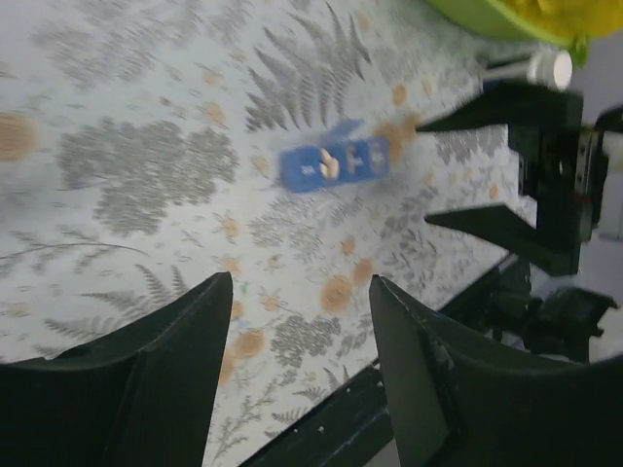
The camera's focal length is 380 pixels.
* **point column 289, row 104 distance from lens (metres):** 0.345
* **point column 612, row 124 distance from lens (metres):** 0.274
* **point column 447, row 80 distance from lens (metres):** 0.446
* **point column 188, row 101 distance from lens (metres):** 0.299
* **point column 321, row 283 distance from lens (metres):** 0.398
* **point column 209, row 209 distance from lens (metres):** 0.322
